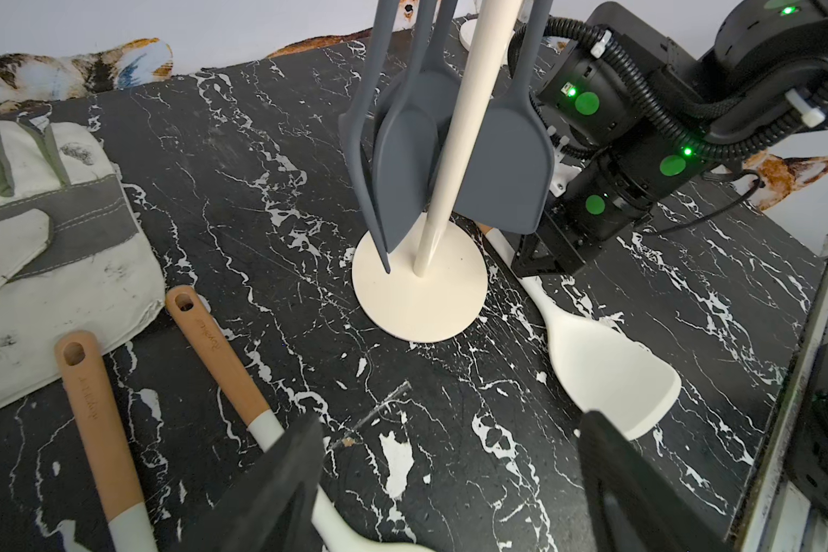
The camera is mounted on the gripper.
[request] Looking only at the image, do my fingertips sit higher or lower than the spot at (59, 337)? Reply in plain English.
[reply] In the image, the fingertips appear lower than the spot at (59, 337).
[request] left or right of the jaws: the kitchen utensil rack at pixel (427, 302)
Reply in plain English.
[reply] That's left.
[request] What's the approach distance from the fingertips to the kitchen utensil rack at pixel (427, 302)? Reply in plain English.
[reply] About 22.1 cm along the axis.
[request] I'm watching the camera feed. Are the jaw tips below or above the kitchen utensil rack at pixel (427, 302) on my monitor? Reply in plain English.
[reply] In the picture, the jaw tips are below the kitchen utensil rack at pixel (427, 302).
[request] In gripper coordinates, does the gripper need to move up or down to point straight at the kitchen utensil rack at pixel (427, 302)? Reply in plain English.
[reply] Go down.
